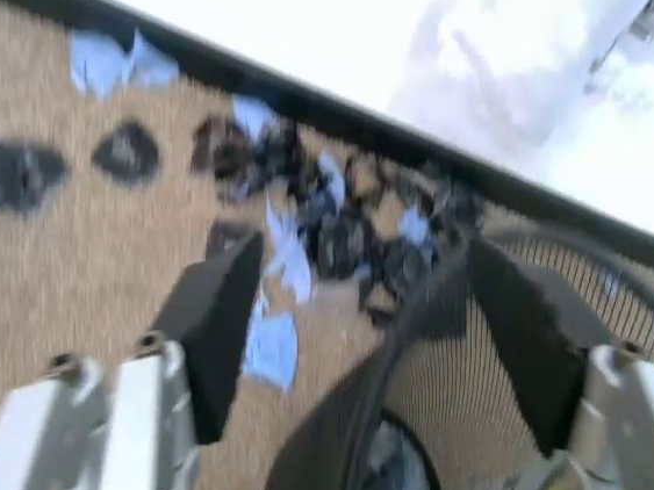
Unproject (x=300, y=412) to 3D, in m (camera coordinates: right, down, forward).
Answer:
(-0.026, 0.127, 0.376)

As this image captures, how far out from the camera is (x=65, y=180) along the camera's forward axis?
377 mm

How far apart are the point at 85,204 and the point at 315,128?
260 mm

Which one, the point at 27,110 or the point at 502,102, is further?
the point at 27,110

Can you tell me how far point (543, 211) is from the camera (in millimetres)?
545

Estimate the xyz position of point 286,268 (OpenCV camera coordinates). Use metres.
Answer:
(-0.043, 0.020, 0.407)

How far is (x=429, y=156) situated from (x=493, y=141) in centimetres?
7.9

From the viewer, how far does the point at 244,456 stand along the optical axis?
350 mm

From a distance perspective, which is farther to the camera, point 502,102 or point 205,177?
point 205,177

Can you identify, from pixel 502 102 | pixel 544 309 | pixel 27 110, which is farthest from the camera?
pixel 27 110

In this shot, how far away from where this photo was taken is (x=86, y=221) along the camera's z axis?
372mm

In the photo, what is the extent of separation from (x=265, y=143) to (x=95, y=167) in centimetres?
17.8

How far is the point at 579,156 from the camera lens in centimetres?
46.8

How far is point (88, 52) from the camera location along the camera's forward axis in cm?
41.8

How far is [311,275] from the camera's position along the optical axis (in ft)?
1.347

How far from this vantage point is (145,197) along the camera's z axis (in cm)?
39.7

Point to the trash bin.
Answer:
(613, 292)

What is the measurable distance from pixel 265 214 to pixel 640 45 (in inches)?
14.86
